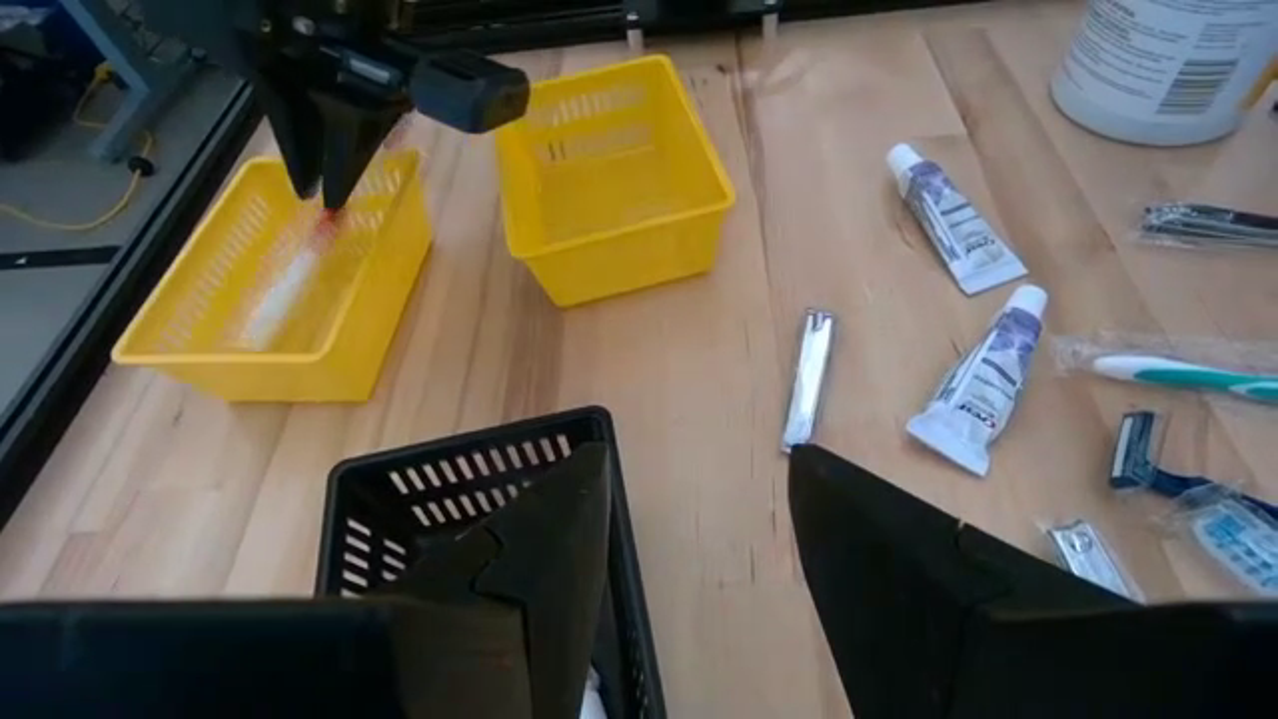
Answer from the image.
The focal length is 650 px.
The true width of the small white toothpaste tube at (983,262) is 2.8 centimeters.
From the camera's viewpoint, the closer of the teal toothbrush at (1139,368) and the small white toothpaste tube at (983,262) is the teal toothbrush.
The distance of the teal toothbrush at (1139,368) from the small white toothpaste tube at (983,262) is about 8.7 centimeters.
